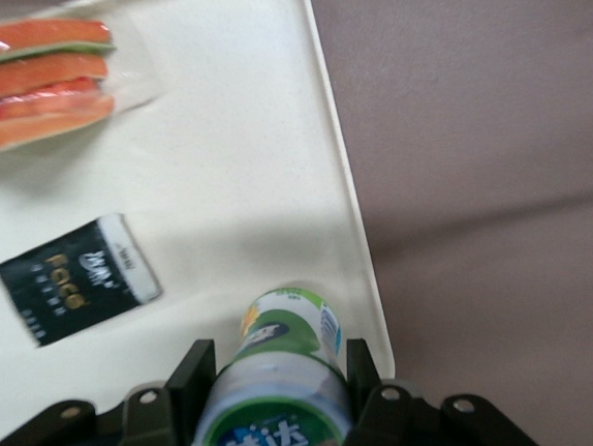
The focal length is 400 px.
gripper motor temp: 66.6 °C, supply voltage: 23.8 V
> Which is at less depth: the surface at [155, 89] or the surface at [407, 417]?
surface at [407, 417]
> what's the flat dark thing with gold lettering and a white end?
It looks like a small printed packet.
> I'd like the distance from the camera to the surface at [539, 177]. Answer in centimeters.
21.1
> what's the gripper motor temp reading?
66.6 °C
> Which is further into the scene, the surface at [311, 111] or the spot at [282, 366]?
surface at [311, 111]
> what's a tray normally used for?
holding or carrying items
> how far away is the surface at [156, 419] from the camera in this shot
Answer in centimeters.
9.8
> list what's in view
white tray, clear pack of orange-red sticks, dark packet, green and white container, black gripper jaws, brownish surface
